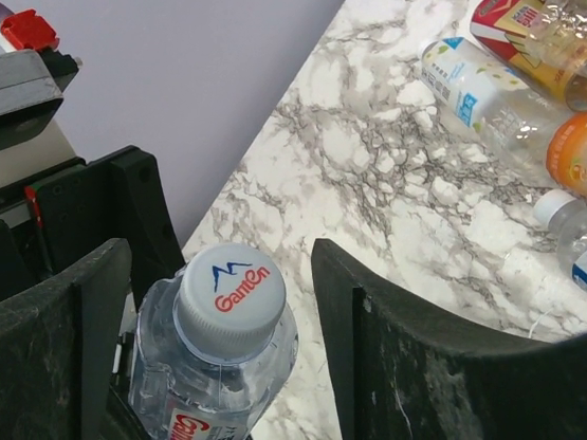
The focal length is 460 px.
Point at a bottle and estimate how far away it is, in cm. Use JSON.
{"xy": [215, 350], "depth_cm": 13.2}
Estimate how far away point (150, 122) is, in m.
0.779
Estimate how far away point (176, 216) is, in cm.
87.1
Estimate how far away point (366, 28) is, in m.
0.695
